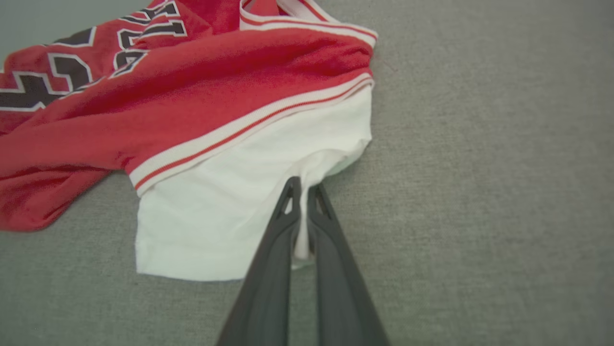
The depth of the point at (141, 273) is 5.1 in.
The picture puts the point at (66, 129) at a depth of 5.8 in.
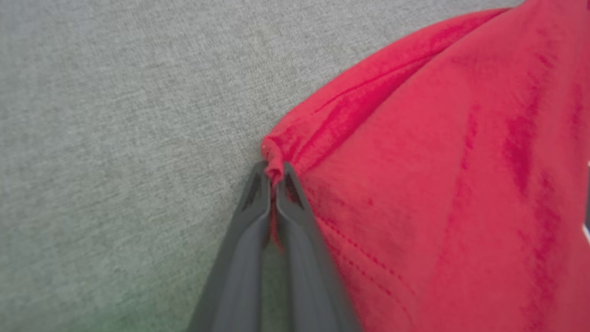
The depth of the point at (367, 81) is 4.6 in.
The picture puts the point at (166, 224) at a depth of 3.4 in.
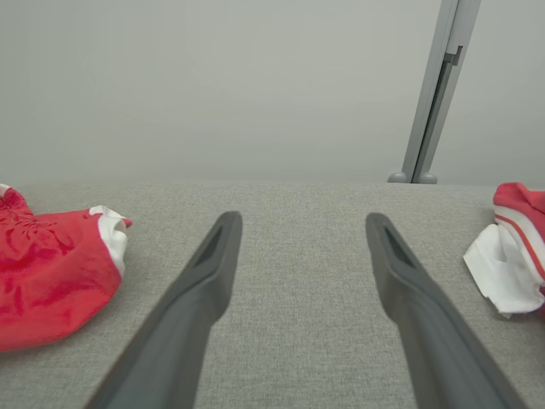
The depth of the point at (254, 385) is 7.3 in.
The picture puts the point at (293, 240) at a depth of 11.6 in.
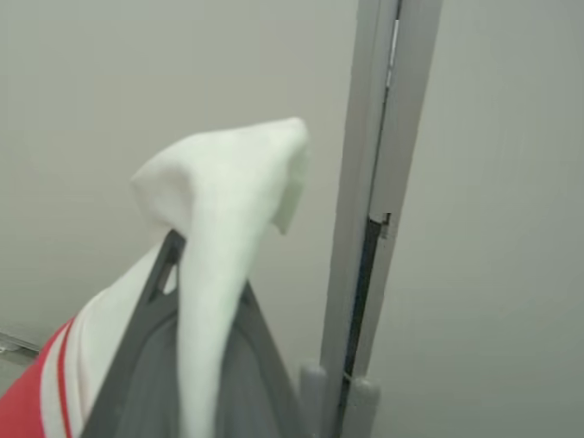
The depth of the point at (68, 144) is 22.7 in.
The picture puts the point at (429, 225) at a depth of 20.2 in.
